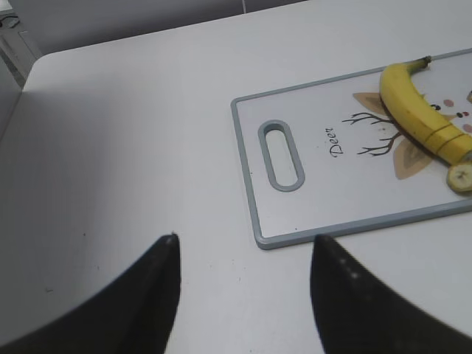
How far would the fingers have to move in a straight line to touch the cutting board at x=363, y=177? about 291 mm
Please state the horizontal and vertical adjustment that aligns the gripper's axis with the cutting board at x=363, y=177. right 129 mm and down 76 mm
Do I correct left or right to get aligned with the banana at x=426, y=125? right
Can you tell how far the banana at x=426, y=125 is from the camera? about 373 mm
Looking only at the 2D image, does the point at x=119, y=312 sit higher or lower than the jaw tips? lower
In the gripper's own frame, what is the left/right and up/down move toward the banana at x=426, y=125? right 190 mm and down 24 mm
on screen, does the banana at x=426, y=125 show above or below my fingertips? above
